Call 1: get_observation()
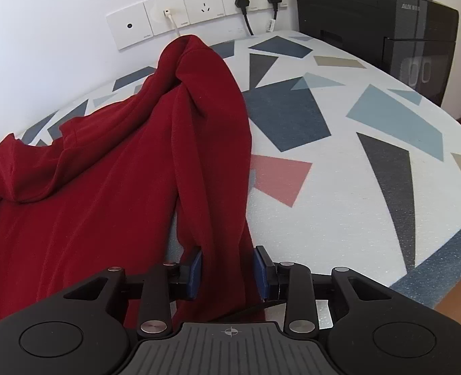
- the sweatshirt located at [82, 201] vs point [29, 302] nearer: point [29, 302]
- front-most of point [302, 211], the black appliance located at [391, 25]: point [302, 211]
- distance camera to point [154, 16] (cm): 43.8
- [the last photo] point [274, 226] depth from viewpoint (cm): 18.5
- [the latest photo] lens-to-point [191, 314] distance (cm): 12.6
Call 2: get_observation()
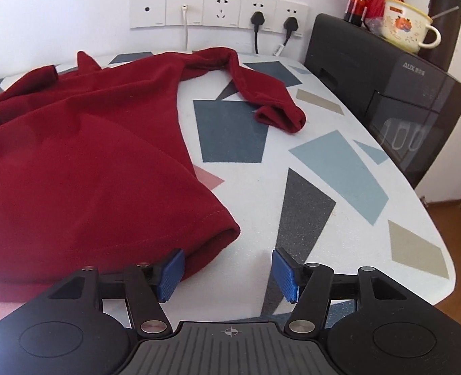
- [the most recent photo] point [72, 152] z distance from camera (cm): 18.6
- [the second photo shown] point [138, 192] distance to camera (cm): 16.5
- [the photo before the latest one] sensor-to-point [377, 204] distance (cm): 17.9
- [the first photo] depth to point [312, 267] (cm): 15.8
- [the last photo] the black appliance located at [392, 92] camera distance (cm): 33.1
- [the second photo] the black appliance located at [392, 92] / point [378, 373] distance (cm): 42.5
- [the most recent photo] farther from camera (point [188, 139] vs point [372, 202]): point [188, 139]
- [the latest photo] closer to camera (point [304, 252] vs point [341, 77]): point [304, 252]
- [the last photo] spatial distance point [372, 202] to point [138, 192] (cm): 22.6
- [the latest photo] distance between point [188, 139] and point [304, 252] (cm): 17.2
